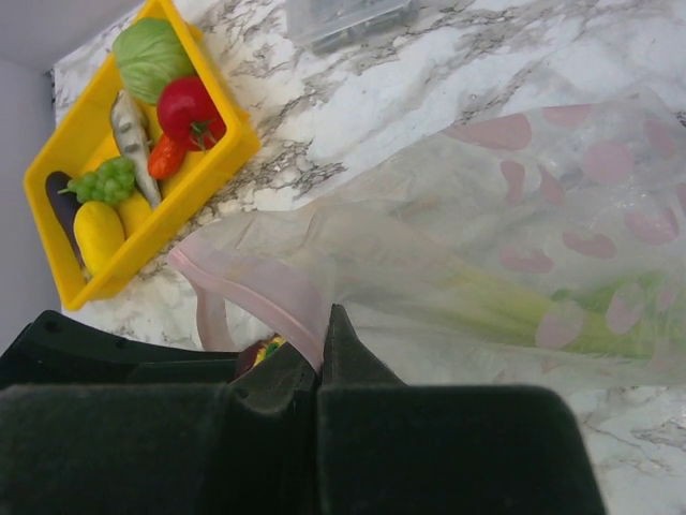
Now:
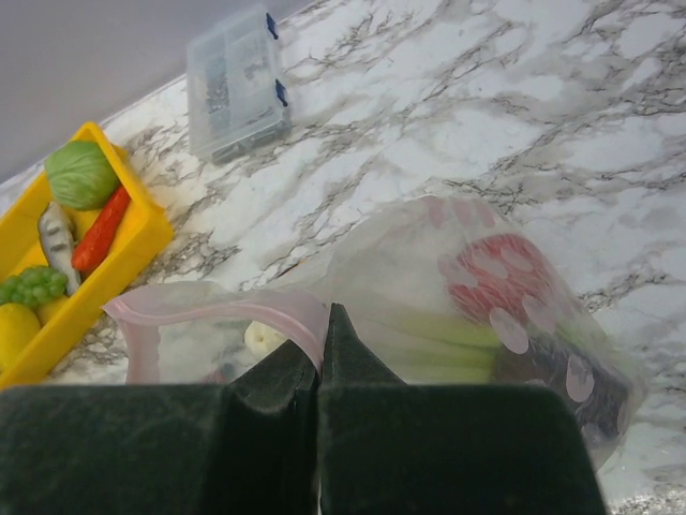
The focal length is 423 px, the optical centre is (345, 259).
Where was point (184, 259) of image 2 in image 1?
[278, 171]
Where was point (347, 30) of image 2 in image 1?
out of view
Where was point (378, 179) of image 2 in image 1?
[537, 97]
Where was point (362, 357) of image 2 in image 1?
on the gripper
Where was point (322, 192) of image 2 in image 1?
[455, 106]
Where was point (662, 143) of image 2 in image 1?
out of view
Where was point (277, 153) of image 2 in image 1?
[397, 46]
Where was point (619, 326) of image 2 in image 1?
out of view
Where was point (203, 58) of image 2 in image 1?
out of view
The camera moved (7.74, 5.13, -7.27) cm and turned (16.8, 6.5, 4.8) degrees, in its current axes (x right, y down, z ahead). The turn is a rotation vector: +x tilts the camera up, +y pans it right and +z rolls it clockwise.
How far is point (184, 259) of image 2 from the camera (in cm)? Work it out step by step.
In image 1: (278, 171)
Lens distortion: small
Corrected for the turn = (278, 171) rotated by (-16.8, -6.5, -4.8) degrees = (227, 304)
Disparity in y = 304 - 259 = 45 px
Pixels from centre = 304 - 259 = 45 px
Depth = (focal length · move down - pixels from centre · move ahead) / disparity = (423 · 5.13 - 45 · (-7.27)) / 45 = (2169.99 - (-327.15)) / 45 = 2497.14 / 45 = 55.5 cm
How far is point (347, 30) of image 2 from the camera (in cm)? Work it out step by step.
In image 1: out of view, so can't triangulate
Estimated depth ≈ 55.6 cm
